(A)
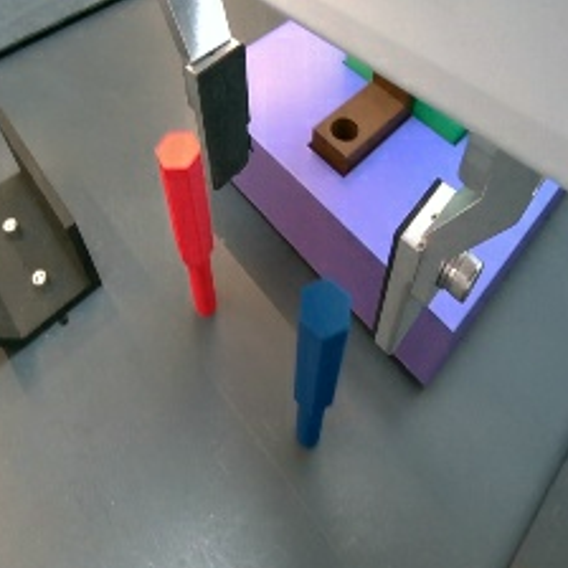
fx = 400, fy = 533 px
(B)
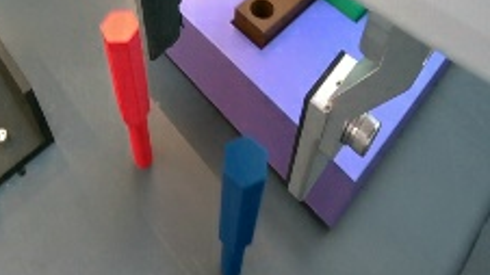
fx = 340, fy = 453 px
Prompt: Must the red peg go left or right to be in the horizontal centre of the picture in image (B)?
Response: right

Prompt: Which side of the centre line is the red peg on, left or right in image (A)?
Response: left

